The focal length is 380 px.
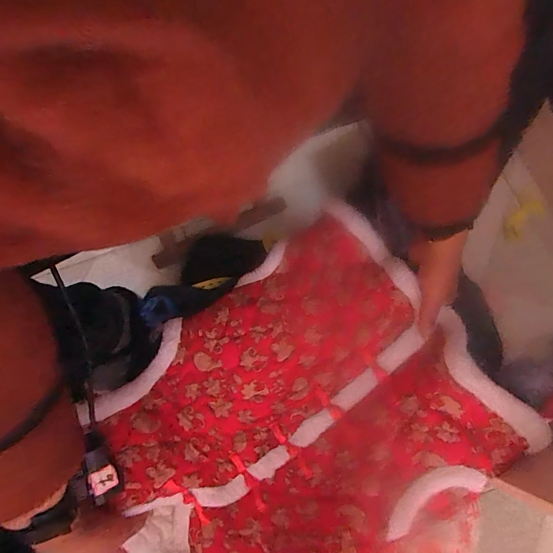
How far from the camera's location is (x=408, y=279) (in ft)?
1.598

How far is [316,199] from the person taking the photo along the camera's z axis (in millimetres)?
684

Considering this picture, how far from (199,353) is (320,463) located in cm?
21.8

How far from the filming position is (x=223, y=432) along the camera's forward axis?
0.519m

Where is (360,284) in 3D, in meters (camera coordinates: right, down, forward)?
(0.120, 0.013, 0.537)

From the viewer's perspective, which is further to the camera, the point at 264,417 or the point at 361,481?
the point at 264,417

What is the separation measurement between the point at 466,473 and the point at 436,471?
33mm

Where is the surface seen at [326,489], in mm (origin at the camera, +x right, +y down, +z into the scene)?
(64, 270, 467)

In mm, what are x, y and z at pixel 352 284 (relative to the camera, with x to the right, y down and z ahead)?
(109, 12, 542)

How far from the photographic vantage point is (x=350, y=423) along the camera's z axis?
0.490 meters

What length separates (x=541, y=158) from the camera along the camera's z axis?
648 millimetres

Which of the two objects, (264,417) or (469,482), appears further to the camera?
(264,417)

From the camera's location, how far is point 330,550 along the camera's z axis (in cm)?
42.6

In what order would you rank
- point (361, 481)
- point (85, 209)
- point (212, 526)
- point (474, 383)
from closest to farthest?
point (85, 209) → point (474, 383) → point (361, 481) → point (212, 526)

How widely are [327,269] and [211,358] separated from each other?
0.683ft

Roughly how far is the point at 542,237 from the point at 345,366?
1.475 ft

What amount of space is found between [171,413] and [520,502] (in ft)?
1.762

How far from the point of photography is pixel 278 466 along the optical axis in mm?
515

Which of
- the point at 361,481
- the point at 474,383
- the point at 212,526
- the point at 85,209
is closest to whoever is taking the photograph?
the point at 85,209

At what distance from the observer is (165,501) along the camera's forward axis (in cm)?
50.0

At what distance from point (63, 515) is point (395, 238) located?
46.9 centimetres

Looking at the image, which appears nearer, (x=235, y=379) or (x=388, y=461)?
(x=388, y=461)

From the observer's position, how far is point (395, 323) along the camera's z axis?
50.5 centimetres
